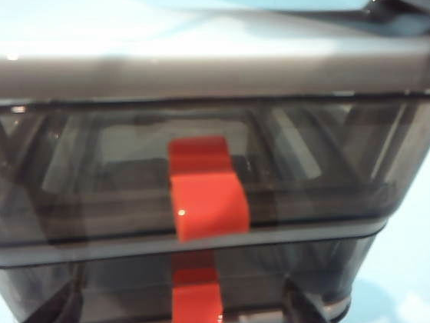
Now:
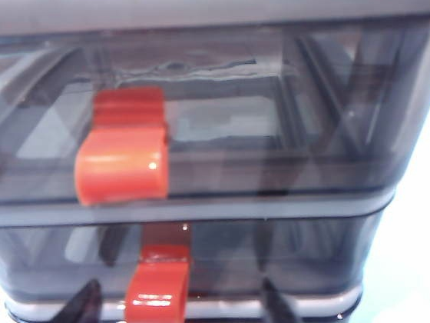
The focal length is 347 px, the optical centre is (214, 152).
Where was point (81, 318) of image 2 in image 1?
on the gripper
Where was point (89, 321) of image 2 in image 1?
on the gripper
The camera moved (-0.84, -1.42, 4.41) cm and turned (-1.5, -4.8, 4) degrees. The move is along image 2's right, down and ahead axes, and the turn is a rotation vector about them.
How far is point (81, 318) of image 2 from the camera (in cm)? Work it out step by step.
In image 1: it moves with the camera, so can't triangulate
Depth by eye ≈ 8.0 cm
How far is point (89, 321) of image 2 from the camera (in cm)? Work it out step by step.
In image 1: it moves with the camera, so can't triangulate
Depth by eye ≈ 8.6 cm
